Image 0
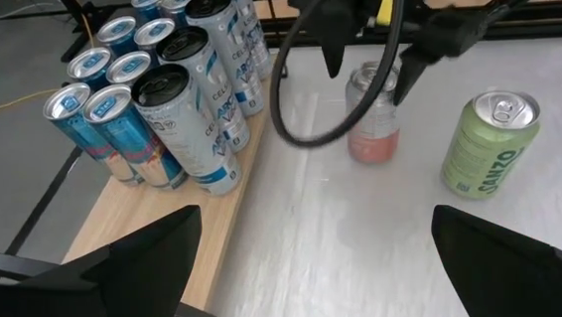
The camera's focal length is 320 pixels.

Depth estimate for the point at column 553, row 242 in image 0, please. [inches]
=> About 12.8 in.
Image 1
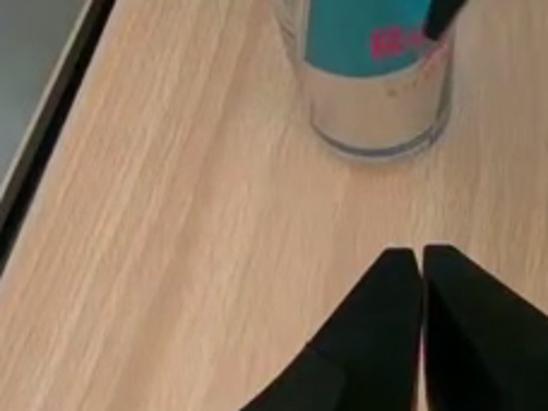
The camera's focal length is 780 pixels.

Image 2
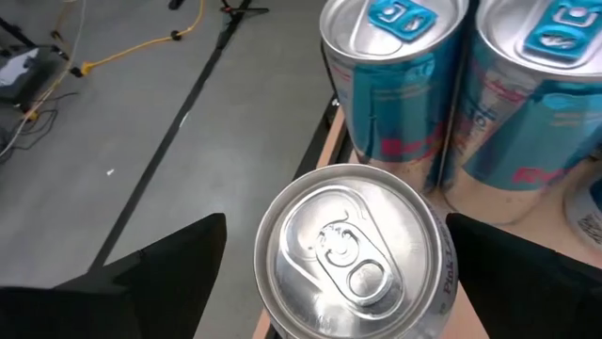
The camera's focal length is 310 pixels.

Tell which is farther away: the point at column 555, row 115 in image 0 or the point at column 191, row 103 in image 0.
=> The point at column 555, row 115 in image 0.
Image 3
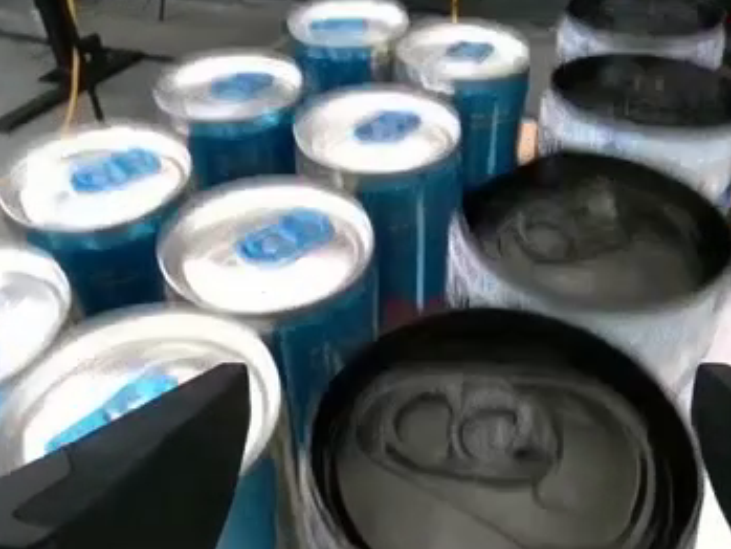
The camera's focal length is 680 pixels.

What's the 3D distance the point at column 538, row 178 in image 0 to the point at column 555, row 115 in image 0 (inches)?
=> About 4.2 in.
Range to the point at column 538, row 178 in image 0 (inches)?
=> About 14.4 in.
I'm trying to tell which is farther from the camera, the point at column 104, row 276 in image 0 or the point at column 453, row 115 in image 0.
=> The point at column 453, row 115 in image 0.
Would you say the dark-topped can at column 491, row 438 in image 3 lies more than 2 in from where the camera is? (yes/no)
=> Yes.
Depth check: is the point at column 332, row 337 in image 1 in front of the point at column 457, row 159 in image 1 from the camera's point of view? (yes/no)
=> Yes.
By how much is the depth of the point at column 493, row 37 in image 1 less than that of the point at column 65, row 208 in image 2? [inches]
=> 52.8 in.
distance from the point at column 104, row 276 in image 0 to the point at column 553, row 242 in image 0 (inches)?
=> About 16.4 in.
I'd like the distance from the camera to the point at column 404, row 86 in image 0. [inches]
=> About 12.1 in.
